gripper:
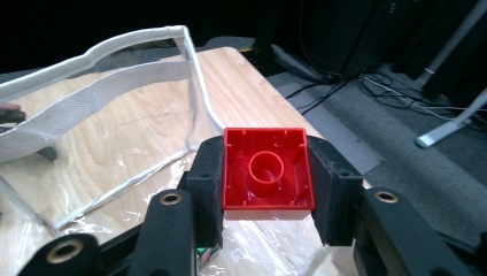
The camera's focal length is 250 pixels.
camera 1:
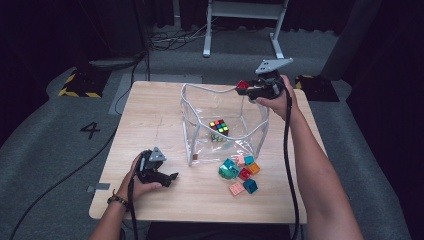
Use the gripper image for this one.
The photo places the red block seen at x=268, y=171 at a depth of 10.1 centimeters.
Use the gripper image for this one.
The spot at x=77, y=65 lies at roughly 17.7 centimeters from the camera.
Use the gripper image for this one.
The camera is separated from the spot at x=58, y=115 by 19.7 centimeters.
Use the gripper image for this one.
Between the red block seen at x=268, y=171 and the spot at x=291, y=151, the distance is 1.5 centimeters.
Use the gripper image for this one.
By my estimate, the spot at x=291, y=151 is 10.8 centimeters from the camera.
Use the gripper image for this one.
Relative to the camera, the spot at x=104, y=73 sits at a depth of 21.2 centimeters.
